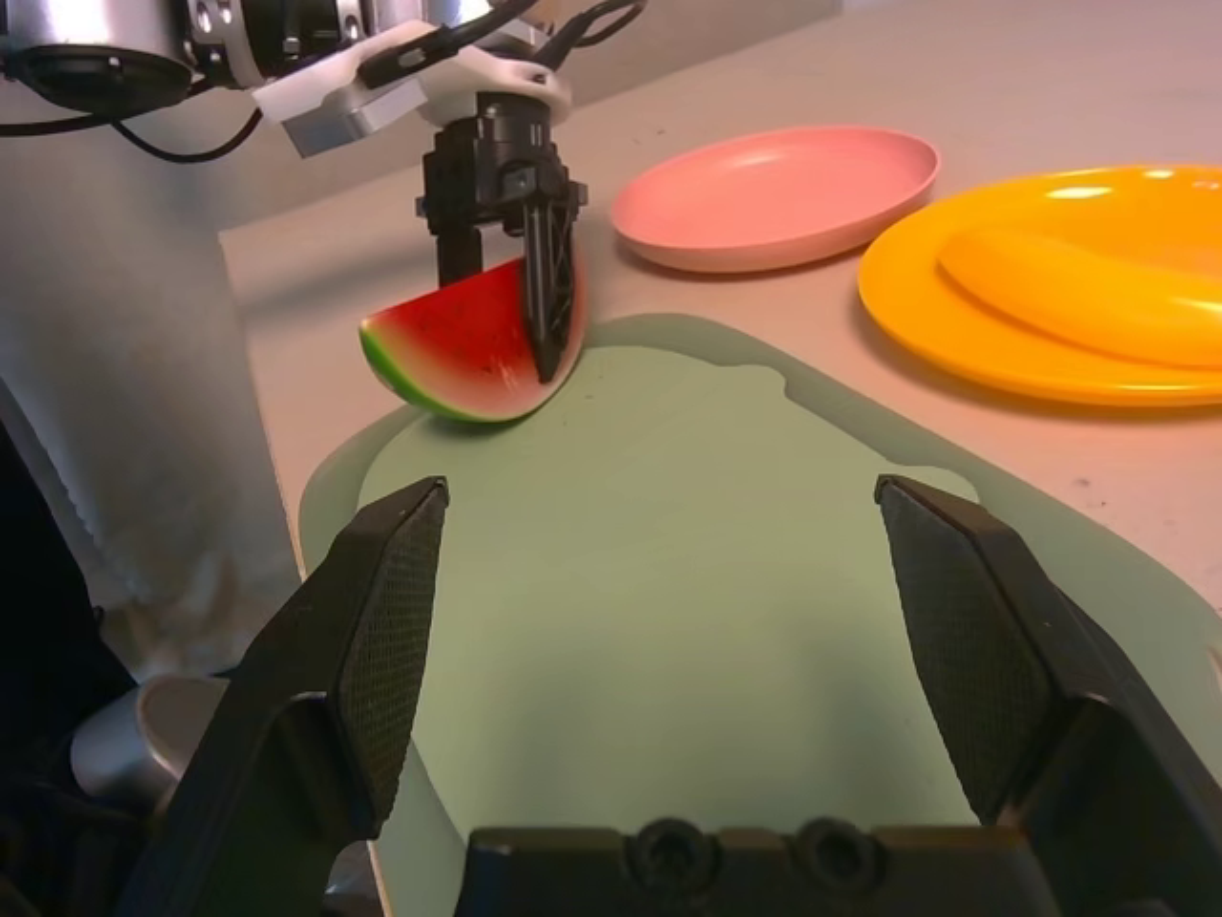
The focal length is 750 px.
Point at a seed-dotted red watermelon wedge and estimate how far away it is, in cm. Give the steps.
Location: (451, 348)
Edge pixels: (460, 283), (512, 418)
Span in pixels = √((512 - 460)² + (418 - 283)²) = 145 px
Actual span ≈ 6.1 cm
Depth = focal length · actual span / span in pixels = 750 · 6.1 / 145 = 31.6 cm
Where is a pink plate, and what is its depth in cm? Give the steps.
Location: (783, 199)
Edge pixels: (616, 226), (936, 173)
Span in pixels = √((936 - 616)² + (226 - 173)²) = 324 px
Actual span ≈ 18.3 cm
Depth = focal length · actual span / span in pixels = 750 · 18.3 / 324 = 42.4 cm
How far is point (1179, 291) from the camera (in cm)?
24.9
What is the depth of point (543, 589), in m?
0.253
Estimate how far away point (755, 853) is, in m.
0.061
